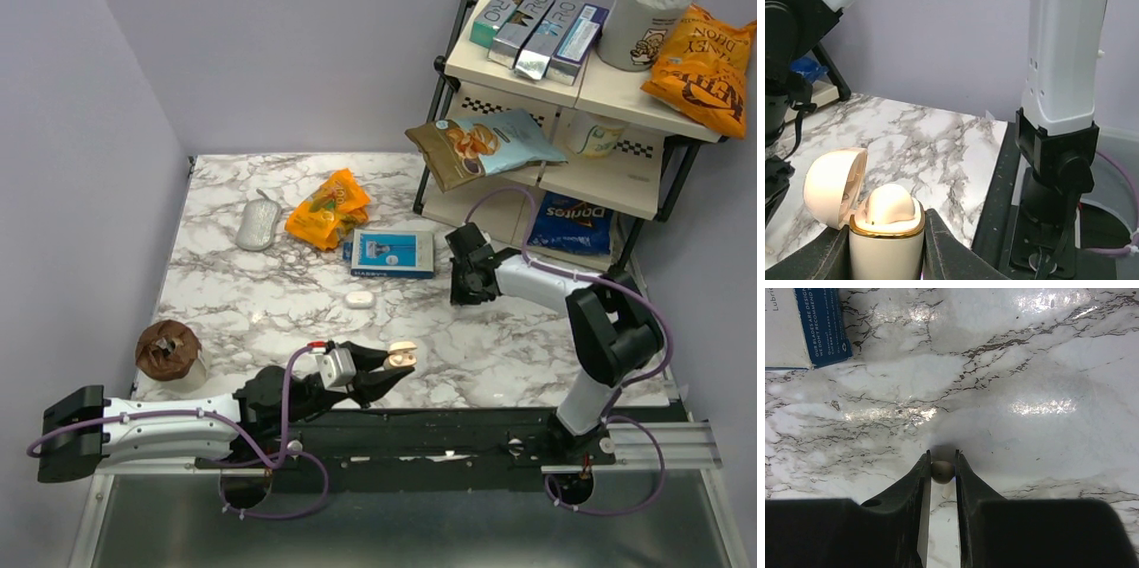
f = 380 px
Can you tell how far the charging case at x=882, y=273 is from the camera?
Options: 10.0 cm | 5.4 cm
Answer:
10.0 cm
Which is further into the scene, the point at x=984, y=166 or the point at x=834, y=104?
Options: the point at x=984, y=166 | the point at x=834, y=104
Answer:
the point at x=834, y=104
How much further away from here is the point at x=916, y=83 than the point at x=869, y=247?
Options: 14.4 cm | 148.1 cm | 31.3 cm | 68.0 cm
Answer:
68.0 cm
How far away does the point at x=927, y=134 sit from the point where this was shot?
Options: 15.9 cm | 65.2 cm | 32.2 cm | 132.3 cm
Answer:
65.2 cm
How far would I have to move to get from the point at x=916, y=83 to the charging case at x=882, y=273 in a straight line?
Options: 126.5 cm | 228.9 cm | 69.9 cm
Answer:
69.9 cm
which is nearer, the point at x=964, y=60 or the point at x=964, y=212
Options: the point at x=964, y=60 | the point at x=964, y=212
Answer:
the point at x=964, y=212
